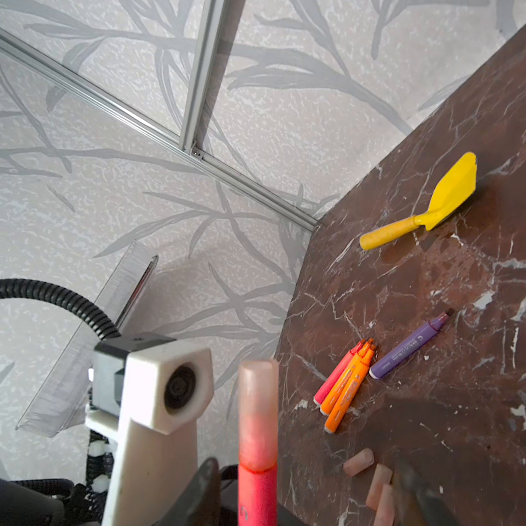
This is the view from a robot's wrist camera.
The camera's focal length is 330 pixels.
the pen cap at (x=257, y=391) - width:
0.6 inches
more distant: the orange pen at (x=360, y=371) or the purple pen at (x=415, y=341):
the orange pen
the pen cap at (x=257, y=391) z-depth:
4.7 inches
